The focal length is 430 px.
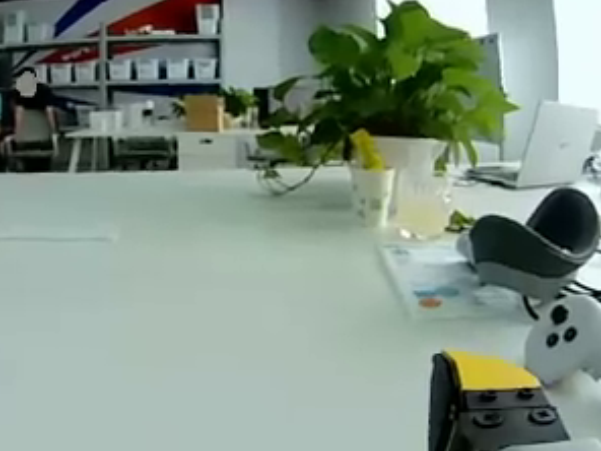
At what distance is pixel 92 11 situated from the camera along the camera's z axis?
4.136 meters

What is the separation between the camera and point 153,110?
2904 mm

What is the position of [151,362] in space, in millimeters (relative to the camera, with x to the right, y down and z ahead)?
(-99, 98, 276)

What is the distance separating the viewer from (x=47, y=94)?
383.5 cm

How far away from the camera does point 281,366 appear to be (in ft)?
0.946

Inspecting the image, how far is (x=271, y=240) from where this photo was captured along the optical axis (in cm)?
56.2

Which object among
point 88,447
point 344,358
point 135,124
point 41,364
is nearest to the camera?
point 88,447

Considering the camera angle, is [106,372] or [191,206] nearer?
[106,372]

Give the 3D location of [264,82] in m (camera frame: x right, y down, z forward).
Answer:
(-0.378, -1.630, 4.704)

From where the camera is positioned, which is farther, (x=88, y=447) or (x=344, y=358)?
(x=344, y=358)

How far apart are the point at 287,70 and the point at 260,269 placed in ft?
15.358

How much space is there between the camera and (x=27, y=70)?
3.732m

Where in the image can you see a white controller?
(597,352)

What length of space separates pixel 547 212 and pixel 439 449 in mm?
432

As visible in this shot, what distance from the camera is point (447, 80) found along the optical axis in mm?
627

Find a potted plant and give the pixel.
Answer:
(390, 114)

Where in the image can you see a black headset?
(537, 246)

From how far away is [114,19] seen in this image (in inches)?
166.65

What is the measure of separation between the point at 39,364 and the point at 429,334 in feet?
0.967

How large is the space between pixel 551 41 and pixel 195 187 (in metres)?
2.023
